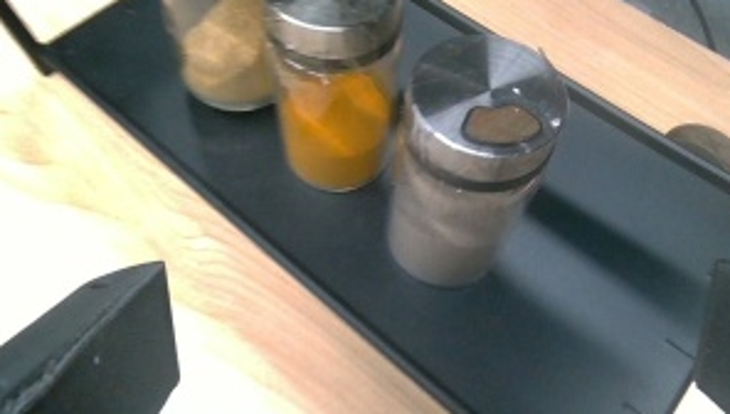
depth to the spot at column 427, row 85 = 20.4 cm
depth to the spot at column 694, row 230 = 29.5 cm
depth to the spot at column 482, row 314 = 27.0 cm
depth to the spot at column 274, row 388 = 25.6 cm
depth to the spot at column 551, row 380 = 25.4 cm
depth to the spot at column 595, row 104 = 33.1 cm
